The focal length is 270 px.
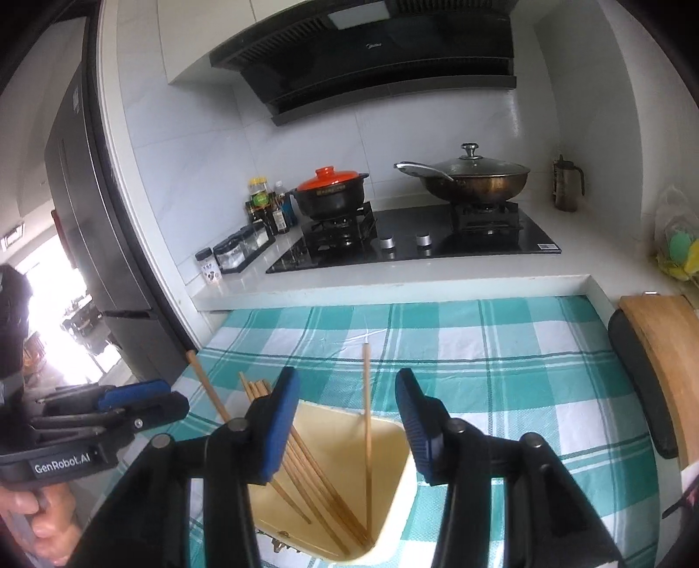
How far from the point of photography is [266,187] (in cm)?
101.9

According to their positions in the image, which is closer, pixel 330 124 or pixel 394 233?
pixel 394 233

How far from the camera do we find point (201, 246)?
0.78m

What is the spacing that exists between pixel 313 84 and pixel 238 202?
0.54 metres

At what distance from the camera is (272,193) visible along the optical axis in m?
0.97

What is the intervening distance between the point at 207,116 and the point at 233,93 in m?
0.23

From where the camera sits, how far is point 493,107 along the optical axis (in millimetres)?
652

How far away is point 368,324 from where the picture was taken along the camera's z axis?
1.686ft

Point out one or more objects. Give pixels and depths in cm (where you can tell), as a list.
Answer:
- chopsticks (314, 490): 21.6 cm
- fridge (87, 218)
- holder (393, 515): 13.9 cm

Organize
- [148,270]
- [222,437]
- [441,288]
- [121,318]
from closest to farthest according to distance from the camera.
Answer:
[222,437] → [441,288] → [148,270] → [121,318]

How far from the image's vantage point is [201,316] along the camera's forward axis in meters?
0.77

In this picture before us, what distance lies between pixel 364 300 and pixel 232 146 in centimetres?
85.8

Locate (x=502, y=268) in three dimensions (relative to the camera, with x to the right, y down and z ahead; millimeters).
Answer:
(314, -68, 469)

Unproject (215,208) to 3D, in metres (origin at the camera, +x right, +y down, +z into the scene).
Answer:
(-0.458, -0.331, 0.832)

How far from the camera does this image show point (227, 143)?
85.4 cm

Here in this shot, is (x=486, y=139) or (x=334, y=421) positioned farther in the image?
(x=486, y=139)

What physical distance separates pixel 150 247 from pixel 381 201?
32.31 inches

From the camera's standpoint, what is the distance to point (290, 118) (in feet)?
2.64
